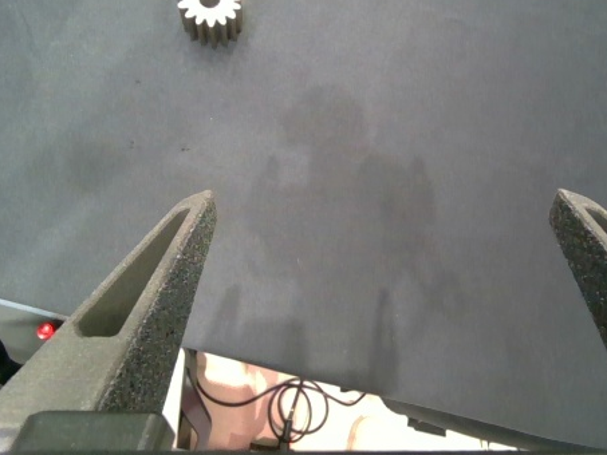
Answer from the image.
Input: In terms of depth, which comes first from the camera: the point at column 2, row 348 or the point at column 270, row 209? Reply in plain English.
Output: the point at column 270, row 209
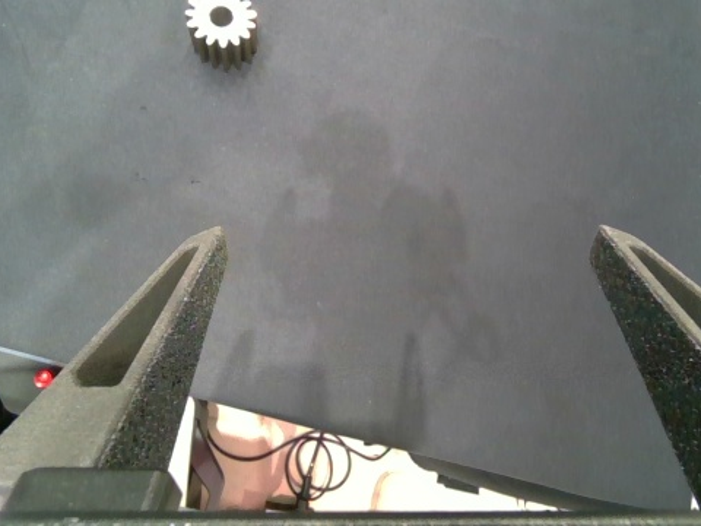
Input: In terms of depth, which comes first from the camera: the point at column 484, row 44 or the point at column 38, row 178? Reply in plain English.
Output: the point at column 38, row 178
